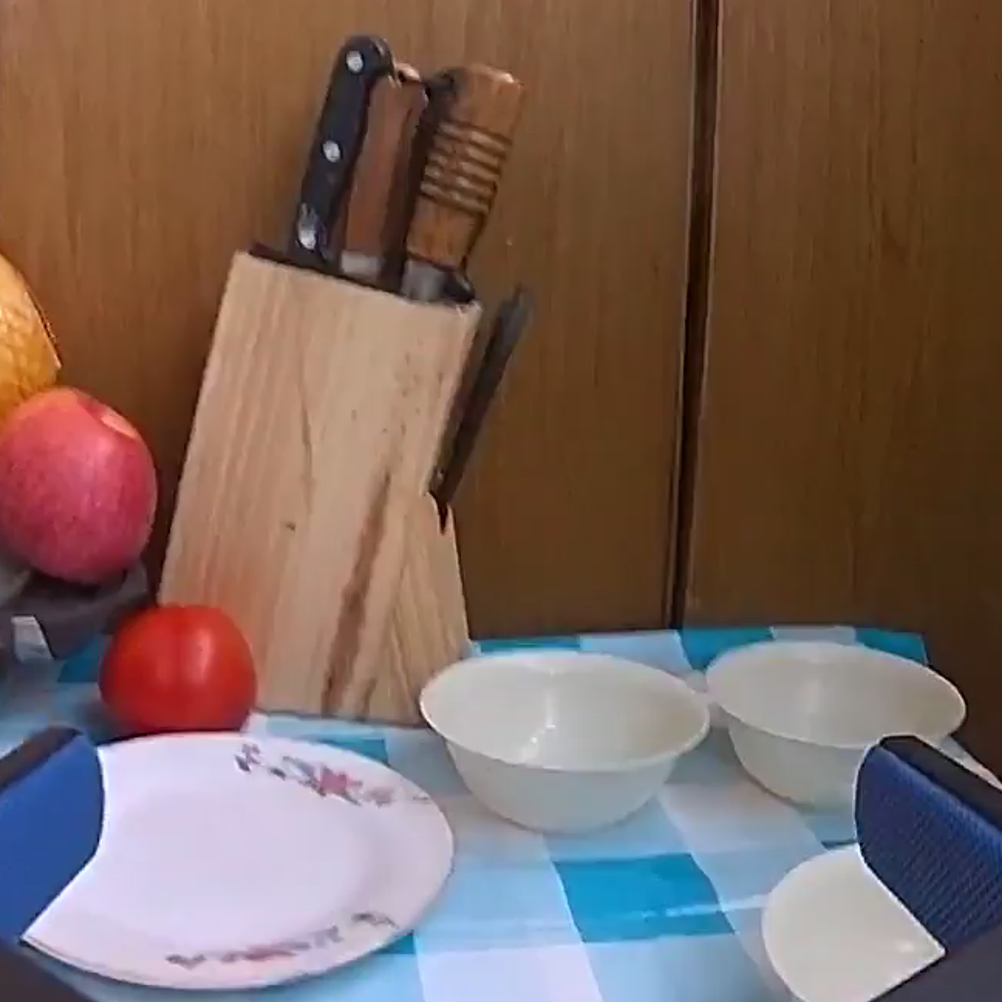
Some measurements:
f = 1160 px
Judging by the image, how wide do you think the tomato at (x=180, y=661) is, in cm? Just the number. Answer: 6.9
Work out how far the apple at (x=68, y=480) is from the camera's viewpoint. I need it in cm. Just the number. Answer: 45.9
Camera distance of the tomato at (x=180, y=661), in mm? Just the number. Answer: 481
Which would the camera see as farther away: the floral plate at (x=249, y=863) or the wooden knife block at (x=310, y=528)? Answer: wooden knife block
